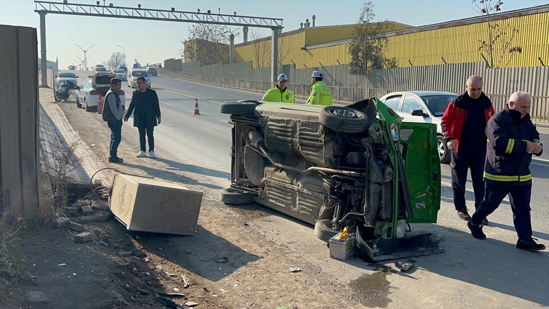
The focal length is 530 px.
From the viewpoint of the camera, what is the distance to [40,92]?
3694 centimetres

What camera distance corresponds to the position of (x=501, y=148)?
19.2 ft

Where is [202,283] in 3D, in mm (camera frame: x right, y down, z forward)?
(-708, 1276, 5211)

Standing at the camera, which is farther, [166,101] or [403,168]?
[166,101]

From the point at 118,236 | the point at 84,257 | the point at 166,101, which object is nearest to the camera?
the point at 84,257

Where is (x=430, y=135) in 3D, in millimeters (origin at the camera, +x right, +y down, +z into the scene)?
(1855, -228, 6254)

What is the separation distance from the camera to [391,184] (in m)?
5.77

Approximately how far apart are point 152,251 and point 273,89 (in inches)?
177

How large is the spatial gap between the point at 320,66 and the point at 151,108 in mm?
36300

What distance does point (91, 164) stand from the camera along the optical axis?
11.0m

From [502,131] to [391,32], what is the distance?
34.0m

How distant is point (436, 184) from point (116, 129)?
7.79 m

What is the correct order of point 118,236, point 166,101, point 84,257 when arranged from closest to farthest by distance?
point 84,257 → point 118,236 → point 166,101

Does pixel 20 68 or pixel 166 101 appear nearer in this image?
pixel 20 68

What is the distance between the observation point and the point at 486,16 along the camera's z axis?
30438mm

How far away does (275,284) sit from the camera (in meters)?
5.13

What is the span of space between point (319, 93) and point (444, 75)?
21492 millimetres

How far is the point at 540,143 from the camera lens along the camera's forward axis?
19.2 ft

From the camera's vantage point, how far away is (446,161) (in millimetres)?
11445

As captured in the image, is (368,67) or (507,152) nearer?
(507,152)

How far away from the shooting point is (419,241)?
5.96 metres

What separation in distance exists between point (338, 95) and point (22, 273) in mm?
34656

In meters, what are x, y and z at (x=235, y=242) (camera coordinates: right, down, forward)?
(-0.47, 1.07, 6.36)
